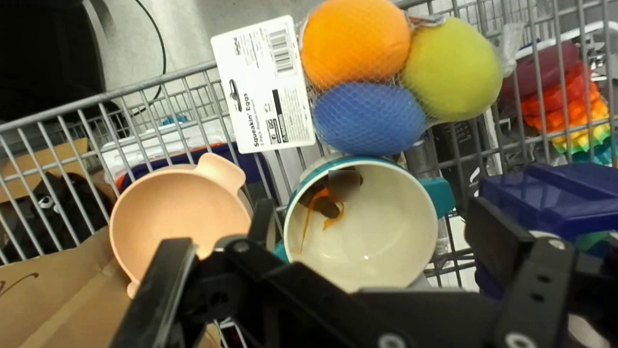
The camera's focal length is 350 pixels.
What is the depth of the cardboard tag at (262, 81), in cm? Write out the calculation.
Real size ≈ 10.1 cm
Endpoints: (250, 25), (277, 149)
Apparent size = sqrt((277 - 250)^2 + (149 - 25)^2) = 127 px
Distance from the camera = focal length * real size / apparent size = 350 * 10.1 / 127 = 27.8 cm
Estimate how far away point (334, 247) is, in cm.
35.3
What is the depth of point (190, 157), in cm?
33.1
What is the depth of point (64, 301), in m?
0.266
